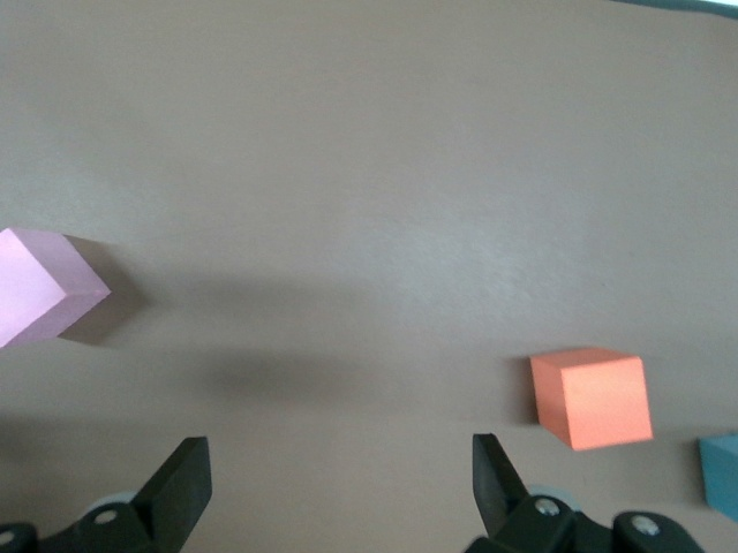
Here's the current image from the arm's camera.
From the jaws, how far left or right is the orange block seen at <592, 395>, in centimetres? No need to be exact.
17 centimetres right
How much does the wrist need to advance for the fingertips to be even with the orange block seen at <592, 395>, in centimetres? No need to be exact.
15 centimetres
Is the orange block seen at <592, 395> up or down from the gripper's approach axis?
down
